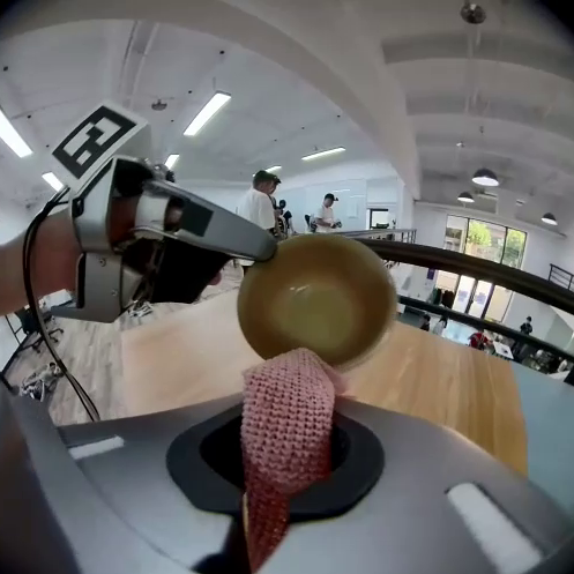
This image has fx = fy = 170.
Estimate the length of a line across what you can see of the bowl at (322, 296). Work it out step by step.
True size ≈ 12.8 cm
Edge pixels: (240, 290), (395, 307)
Size in pixels = sqrt((395 - 240)^2 + (307 - 290)^2) = 156 px
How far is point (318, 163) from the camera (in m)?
4.705
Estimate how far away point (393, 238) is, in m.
2.979
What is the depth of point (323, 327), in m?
0.151
